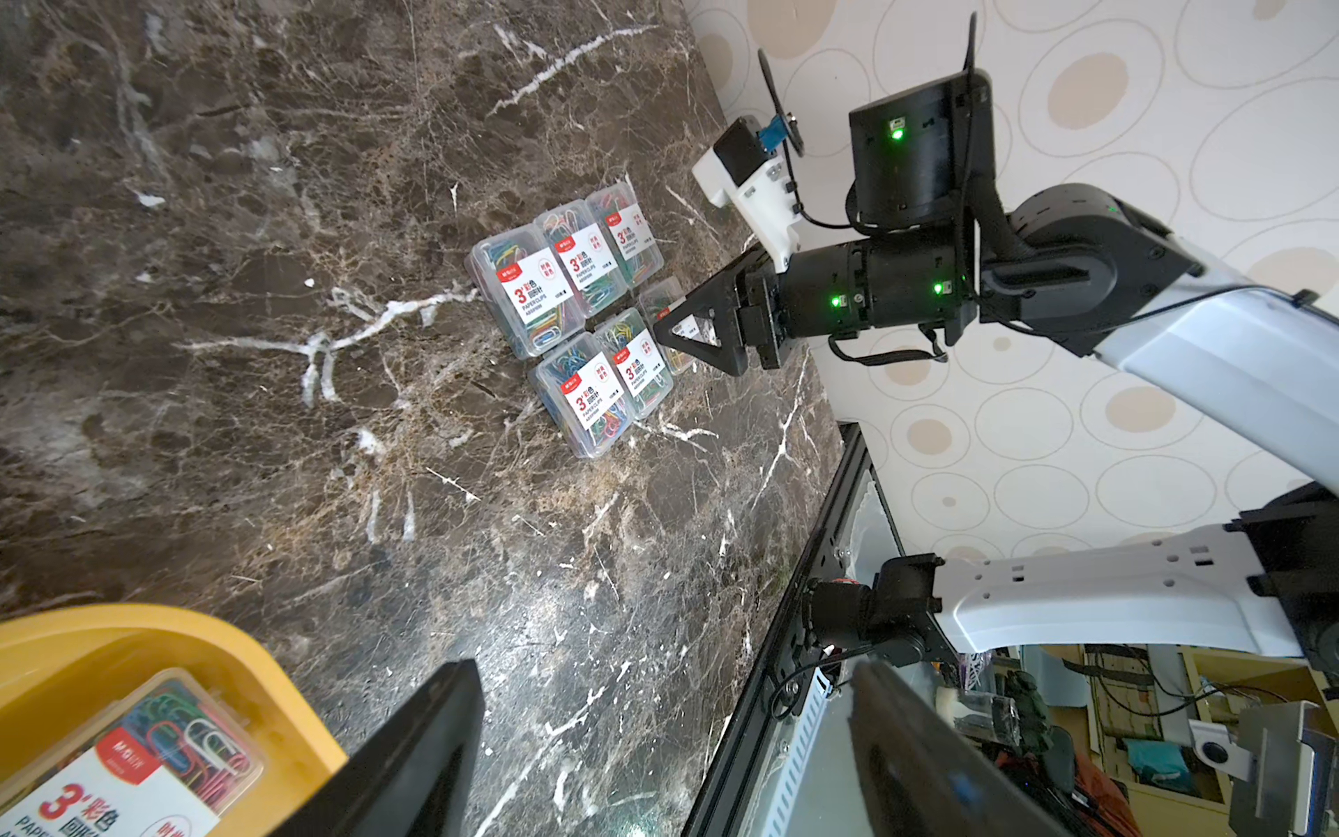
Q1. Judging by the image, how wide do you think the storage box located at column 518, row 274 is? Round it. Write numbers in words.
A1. Two inches.

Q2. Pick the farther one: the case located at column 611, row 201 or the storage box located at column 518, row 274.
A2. The case.

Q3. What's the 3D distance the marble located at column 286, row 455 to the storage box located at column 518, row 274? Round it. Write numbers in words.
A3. Six inches.

